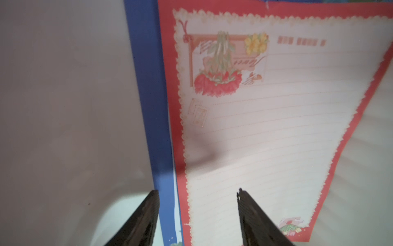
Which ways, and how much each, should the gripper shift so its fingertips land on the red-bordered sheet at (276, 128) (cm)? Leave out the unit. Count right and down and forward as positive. (+7, -3, +4)
